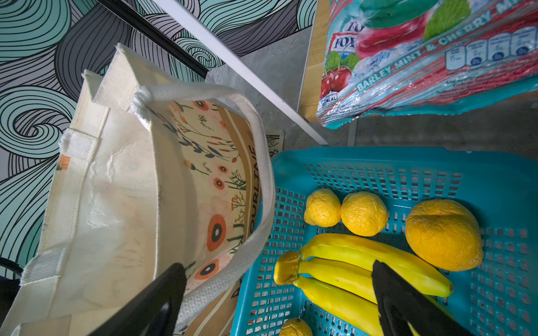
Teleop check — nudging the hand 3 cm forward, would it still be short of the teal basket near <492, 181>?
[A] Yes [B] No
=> A
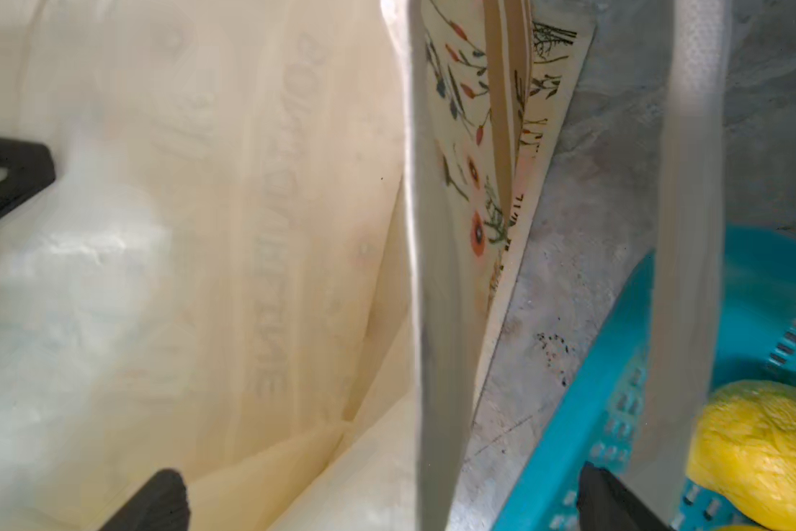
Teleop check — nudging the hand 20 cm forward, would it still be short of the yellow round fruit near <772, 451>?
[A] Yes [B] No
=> B
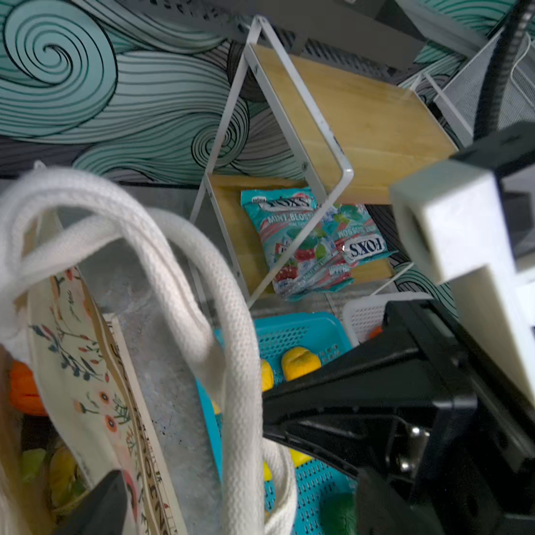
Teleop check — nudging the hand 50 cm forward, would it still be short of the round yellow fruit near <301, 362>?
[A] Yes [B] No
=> B
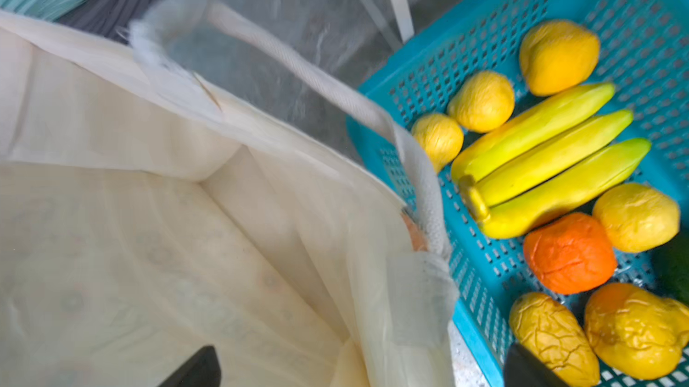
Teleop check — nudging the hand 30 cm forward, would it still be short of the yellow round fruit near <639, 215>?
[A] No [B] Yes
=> A
